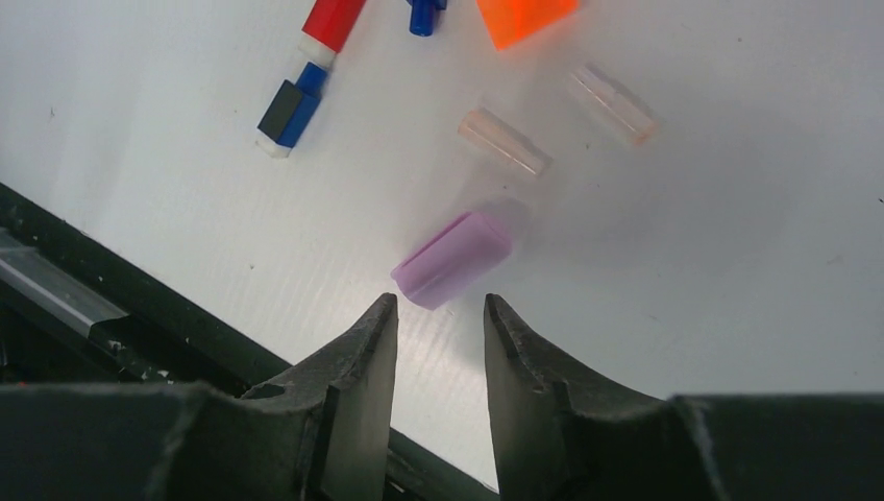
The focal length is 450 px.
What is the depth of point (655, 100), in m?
0.15
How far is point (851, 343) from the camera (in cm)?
13.8
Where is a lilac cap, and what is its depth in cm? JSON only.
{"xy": [452, 259], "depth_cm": 17.0}
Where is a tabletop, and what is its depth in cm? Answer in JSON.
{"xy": [731, 262], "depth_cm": 14.7}
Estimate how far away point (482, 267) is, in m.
0.17
